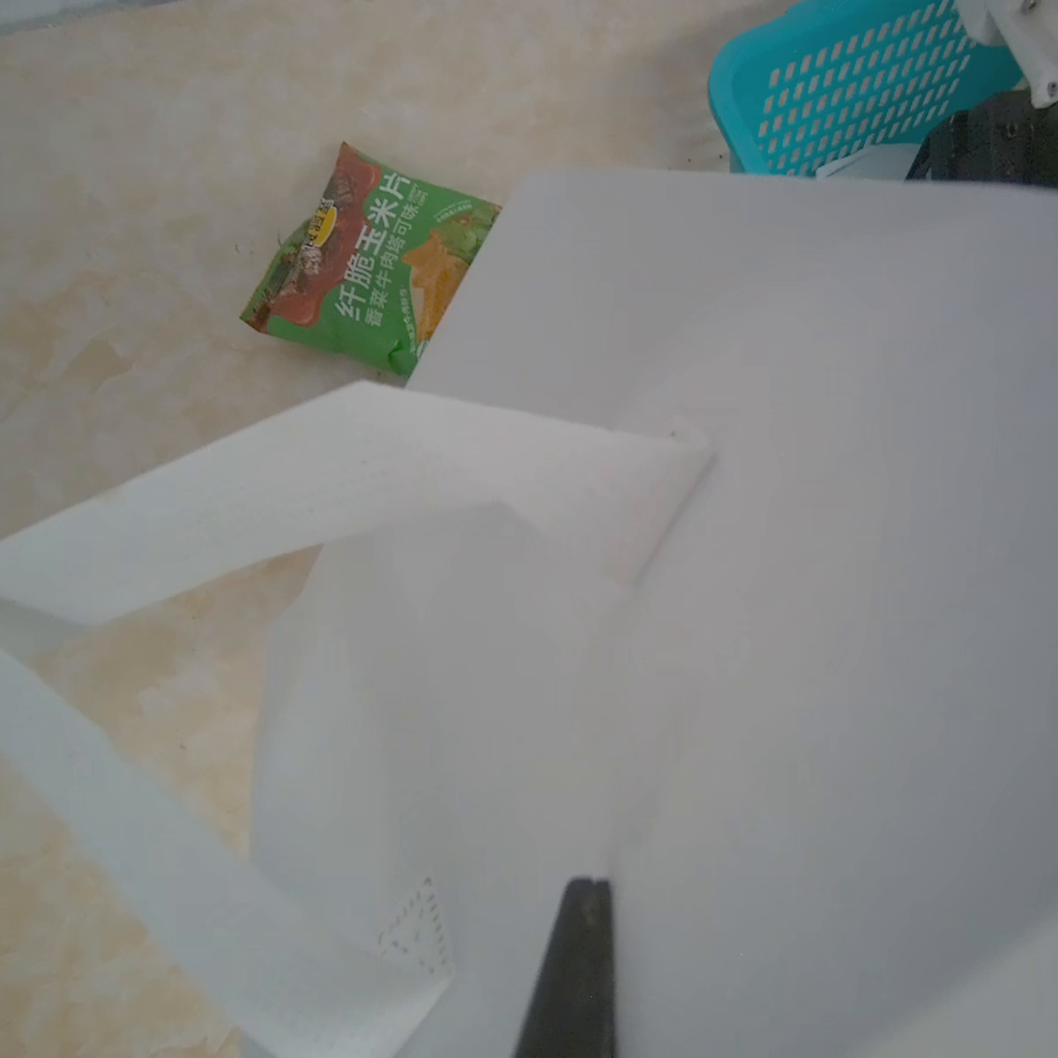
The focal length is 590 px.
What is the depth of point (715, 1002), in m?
0.055
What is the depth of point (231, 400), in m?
0.377
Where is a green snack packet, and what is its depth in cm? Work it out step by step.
Position in the image: (356, 288)
Endpoints: (324, 348), (416, 180)
Apparent size = sqrt((416 - 324)^2 + (348 - 180)^2) = 192 px
True size: about 11.2 cm
Distance from the camera = focal length * true size / apparent size = 590 * 11.2 / 192 = 34.4 cm
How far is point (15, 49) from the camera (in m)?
0.398
